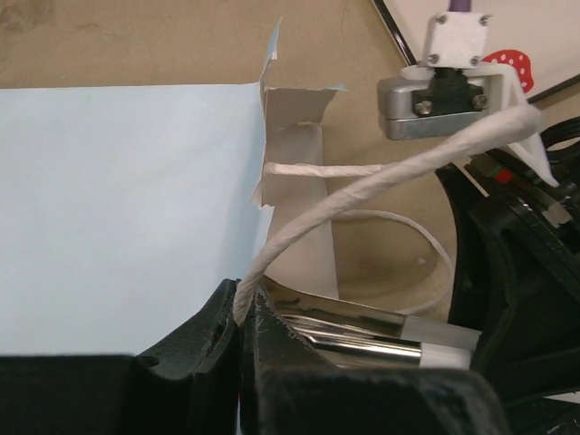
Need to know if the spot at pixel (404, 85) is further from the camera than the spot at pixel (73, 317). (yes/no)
No
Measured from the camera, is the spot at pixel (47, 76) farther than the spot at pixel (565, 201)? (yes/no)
Yes
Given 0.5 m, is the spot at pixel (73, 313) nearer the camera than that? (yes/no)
Yes
